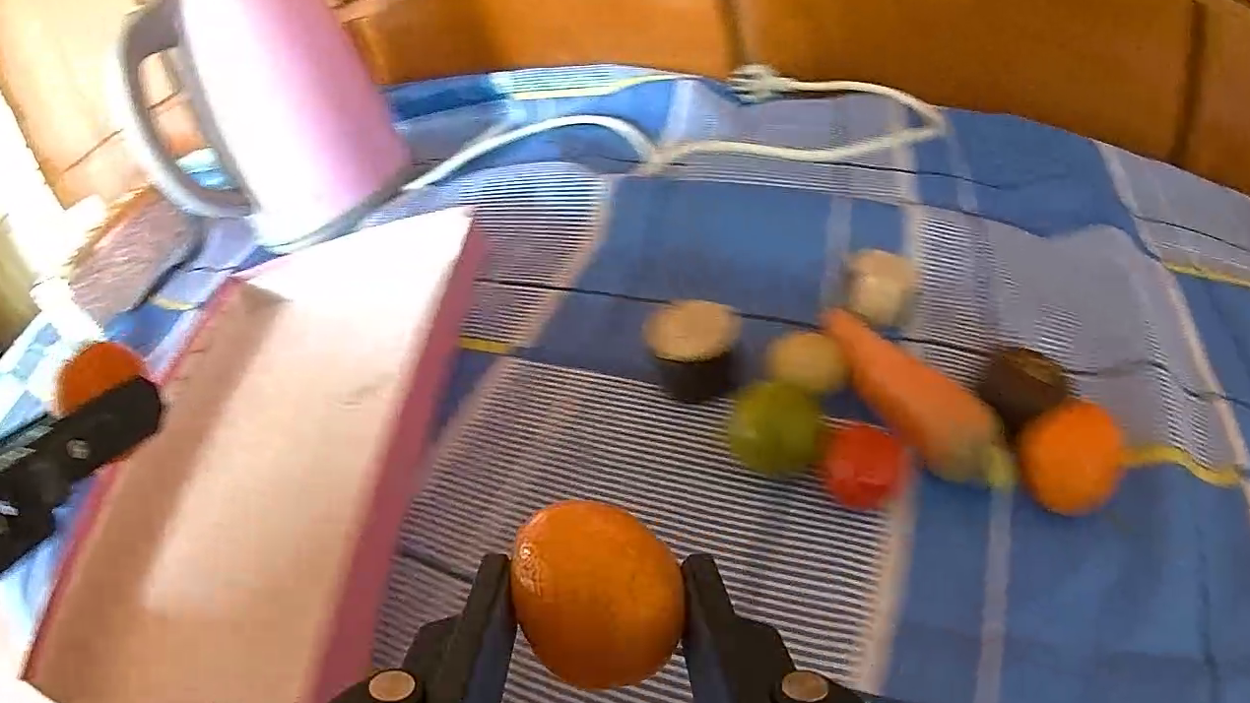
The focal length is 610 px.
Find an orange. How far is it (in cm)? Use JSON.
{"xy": [595, 585], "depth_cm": 10.3}
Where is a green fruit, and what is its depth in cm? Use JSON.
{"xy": [775, 420], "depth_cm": 19.4}
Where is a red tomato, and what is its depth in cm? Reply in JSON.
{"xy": [863, 461], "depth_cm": 18.1}
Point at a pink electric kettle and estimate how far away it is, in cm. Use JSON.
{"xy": [294, 118], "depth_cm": 35.7}
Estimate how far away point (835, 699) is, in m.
0.07
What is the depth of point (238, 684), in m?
0.18
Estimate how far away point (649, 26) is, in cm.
42.6
